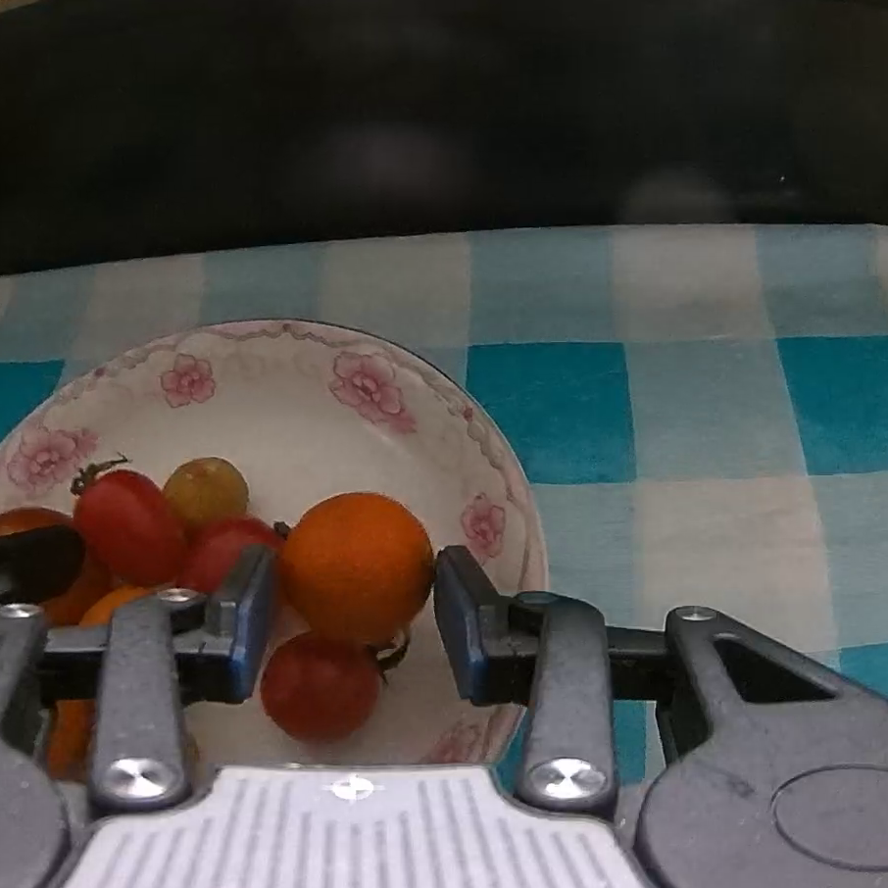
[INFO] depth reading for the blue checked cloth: 8.0 in
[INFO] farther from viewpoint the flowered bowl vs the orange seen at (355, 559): the flowered bowl
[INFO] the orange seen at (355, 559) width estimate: 1.1 in
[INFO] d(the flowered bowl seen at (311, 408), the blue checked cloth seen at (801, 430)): 6.4 in
